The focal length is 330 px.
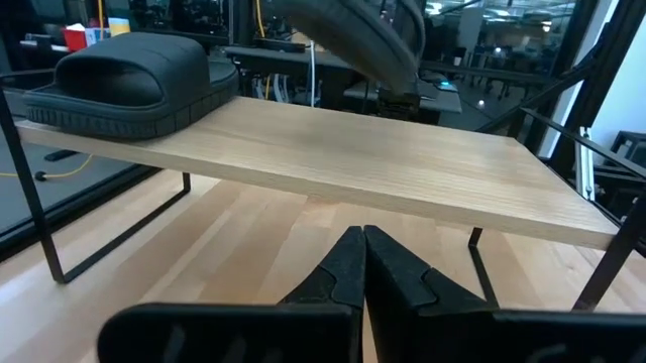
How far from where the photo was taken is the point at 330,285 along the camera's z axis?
0.212 ft

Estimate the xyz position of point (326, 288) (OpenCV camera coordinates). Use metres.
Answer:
(0.000, 0.020, 0.064)

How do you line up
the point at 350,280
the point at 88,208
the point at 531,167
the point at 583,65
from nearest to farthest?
the point at 350,280
the point at 531,167
the point at 88,208
the point at 583,65

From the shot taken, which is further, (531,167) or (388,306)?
(531,167)

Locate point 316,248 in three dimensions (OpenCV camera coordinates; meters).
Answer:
(-0.012, 0.080, 0.408)

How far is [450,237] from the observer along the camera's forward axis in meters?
0.47

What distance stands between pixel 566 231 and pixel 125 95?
30.1 centimetres

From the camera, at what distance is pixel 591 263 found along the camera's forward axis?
43.6 centimetres

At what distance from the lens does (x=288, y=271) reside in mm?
359

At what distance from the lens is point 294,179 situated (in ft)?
0.68

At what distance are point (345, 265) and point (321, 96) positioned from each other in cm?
109.8

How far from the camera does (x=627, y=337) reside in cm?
3.4

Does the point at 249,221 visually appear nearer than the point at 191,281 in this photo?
No

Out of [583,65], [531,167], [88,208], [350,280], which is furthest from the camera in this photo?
[583,65]

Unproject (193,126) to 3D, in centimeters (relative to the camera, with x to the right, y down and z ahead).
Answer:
(-11.1, -4.8, 27.1)

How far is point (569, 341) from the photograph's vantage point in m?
0.03

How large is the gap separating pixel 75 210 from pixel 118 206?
5.1 centimetres

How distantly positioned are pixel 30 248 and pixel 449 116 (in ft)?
3.32

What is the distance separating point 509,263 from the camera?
41.9cm

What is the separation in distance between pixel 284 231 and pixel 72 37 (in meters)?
2.89

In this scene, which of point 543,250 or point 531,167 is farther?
point 543,250

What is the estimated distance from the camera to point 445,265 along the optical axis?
0.40 meters

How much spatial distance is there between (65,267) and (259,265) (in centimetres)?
19.5
